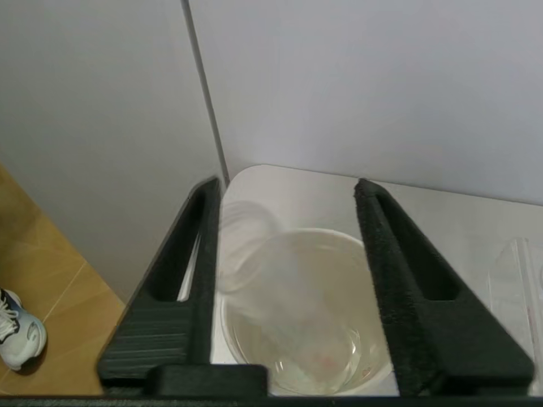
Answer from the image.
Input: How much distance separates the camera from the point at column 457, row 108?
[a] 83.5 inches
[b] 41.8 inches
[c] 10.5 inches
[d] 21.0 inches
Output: [c] 10.5 inches
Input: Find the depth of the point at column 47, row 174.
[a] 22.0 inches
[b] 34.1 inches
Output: [a] 22.0 inches
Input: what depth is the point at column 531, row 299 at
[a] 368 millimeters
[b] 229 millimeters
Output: [b] 229 millimeters
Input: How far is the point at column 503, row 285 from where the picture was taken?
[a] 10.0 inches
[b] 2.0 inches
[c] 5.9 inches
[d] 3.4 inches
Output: [a] 10.0 inches
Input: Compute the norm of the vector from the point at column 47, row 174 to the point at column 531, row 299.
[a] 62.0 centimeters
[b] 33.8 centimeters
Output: [a] 62.0 centimeters
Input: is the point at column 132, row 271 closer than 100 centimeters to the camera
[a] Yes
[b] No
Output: [a] Yes
